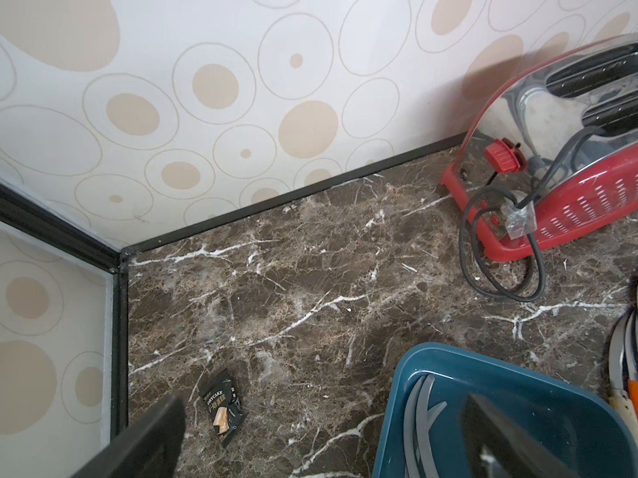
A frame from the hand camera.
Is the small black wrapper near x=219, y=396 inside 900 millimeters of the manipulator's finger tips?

Yep.

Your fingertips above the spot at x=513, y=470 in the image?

Yep.

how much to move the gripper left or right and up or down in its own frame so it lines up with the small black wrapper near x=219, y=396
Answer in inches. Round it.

Left by 6 inches, down by 10 inches.

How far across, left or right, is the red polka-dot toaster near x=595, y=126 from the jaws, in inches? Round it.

Right by 12 inches.

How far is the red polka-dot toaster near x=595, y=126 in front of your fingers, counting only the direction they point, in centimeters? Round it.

Approx. 27 centimeters.

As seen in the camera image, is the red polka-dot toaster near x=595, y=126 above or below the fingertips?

Above.

